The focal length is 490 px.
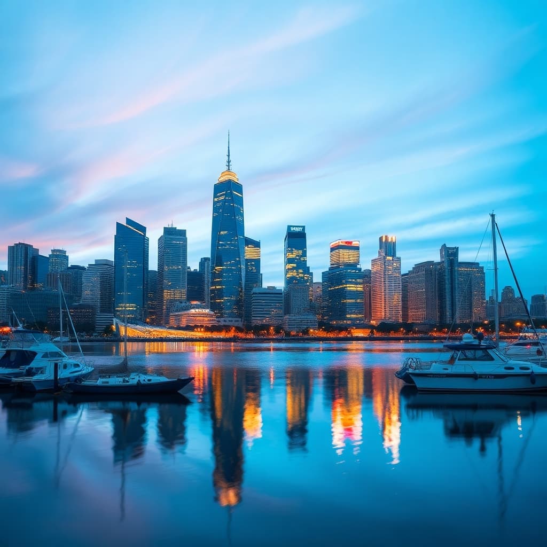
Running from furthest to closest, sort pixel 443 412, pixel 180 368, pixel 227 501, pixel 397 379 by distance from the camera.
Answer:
pixel 180 368, pixel 397 379, pixel 443 412, pixel 227 501

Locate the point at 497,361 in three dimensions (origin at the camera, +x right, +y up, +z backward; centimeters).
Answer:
(1528, -603, -3372)

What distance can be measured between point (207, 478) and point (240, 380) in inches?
1284

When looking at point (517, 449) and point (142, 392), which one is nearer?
point (517, 449)

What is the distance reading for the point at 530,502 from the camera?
583 inches

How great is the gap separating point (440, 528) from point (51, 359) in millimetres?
34988

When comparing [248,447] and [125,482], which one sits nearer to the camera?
[125,482]

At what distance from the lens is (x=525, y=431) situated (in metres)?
24.0

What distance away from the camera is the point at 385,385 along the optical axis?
42.6 metres

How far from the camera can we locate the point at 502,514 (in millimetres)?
13977

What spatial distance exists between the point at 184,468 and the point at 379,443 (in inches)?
347

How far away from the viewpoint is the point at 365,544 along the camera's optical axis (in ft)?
39.6

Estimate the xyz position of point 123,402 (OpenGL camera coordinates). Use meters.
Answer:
(-9.96, -8.55, -32.75)

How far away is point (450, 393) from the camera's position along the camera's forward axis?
113 feet

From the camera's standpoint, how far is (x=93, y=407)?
31.1 meters

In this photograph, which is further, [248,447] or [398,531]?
[248,447]

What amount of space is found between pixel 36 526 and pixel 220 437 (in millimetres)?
10419

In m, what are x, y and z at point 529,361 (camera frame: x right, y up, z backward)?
(23.61, -8.12, -45.66)

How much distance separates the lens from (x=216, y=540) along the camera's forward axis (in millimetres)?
12328

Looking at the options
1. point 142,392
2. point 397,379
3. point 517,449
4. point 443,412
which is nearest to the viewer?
point 517,449

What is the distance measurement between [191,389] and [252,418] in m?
13.0

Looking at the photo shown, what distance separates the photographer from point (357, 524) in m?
13.2

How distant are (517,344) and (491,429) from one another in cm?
3499
